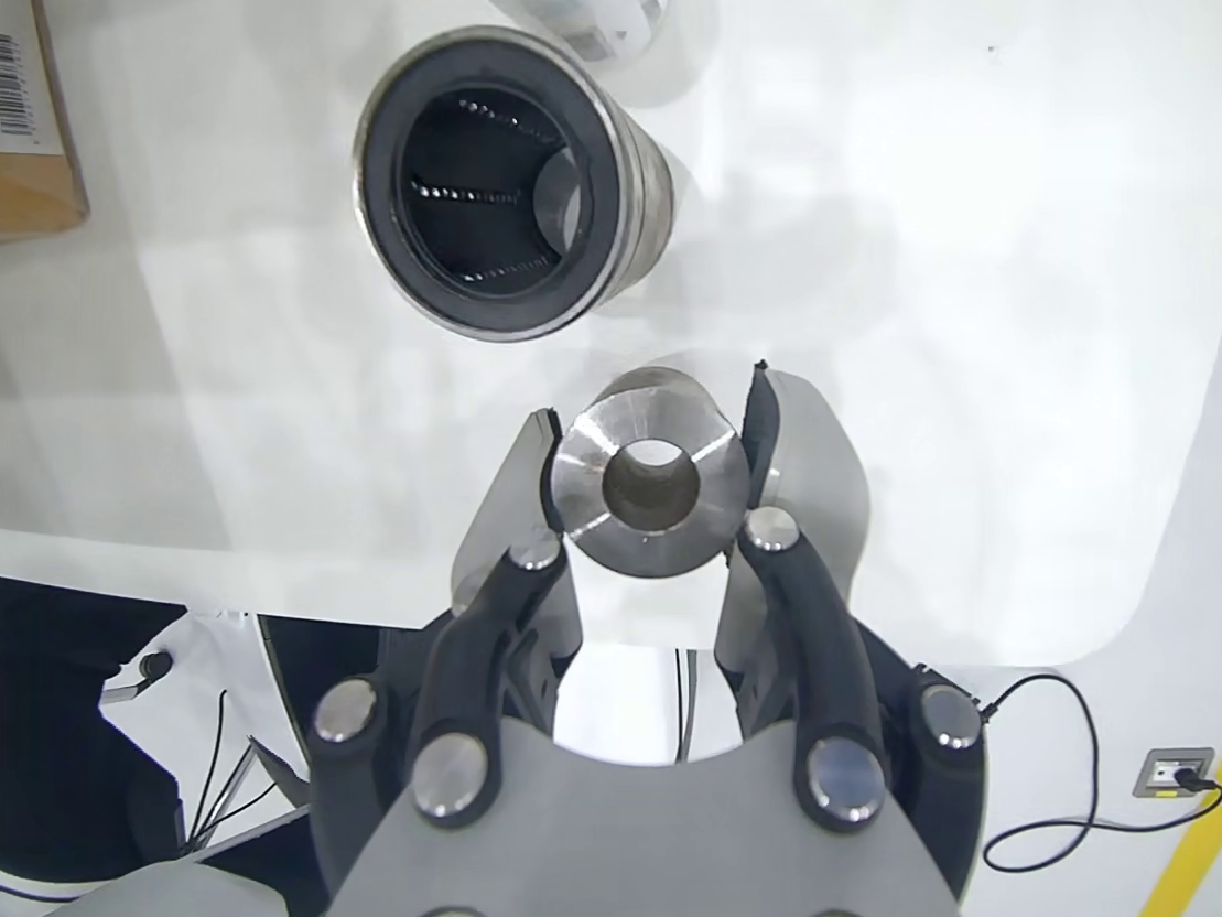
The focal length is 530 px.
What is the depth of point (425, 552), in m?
0.21
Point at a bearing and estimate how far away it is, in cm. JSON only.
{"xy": [501, 184], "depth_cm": 13.5}
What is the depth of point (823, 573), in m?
0.08
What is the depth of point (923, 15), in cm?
12.6
